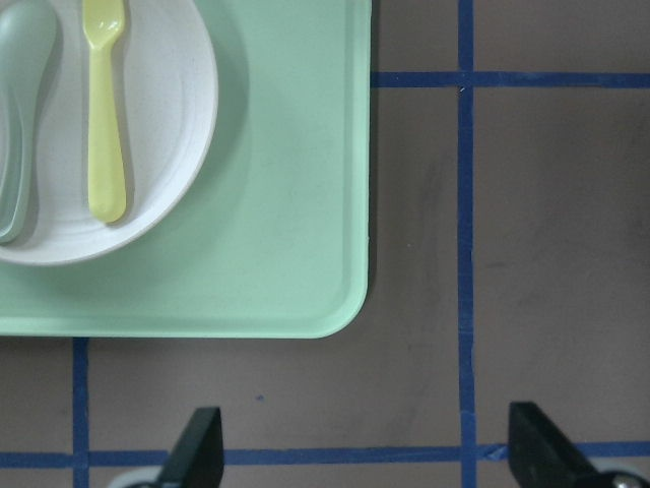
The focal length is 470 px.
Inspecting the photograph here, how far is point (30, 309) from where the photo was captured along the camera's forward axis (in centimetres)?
29.4

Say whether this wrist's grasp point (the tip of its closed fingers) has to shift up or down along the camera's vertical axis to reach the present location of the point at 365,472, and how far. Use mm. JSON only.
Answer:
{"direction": "down", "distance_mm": 88}

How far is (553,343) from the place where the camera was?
0.306 meters

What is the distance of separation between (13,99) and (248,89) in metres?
0.141

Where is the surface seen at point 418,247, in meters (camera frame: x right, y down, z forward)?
(0.059, 0.001, 0.303)

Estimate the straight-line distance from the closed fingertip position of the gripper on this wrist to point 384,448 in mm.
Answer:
163

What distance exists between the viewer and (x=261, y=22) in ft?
0.972

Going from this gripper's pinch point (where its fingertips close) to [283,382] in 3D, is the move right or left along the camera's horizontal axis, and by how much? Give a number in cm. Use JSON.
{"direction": "left", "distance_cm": 3.9}

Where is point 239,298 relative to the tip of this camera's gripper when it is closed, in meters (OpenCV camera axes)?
(-0.067, -0.025, 0.137)

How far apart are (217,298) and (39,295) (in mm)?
112

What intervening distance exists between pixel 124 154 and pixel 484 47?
0.238 meters

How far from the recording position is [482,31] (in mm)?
302

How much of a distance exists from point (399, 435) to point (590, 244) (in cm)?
17.5

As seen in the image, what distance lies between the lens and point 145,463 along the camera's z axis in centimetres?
29.9

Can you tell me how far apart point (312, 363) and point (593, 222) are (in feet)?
0.669

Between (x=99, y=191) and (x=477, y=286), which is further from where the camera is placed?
(x=477, y=286)

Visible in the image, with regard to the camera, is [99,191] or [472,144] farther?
[472,144]

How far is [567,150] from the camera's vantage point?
0.304 m

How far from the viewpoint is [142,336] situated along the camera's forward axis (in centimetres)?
28.7

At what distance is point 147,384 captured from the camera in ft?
0.978

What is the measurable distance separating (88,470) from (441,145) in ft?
0.999

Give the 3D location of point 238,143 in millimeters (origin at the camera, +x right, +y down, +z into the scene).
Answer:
(-55, -64, 297)

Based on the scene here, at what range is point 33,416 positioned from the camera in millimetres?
296

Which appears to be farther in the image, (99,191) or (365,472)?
(365,472)

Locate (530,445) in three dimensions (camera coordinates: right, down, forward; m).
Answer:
(0.056, 0.055, 0.130)
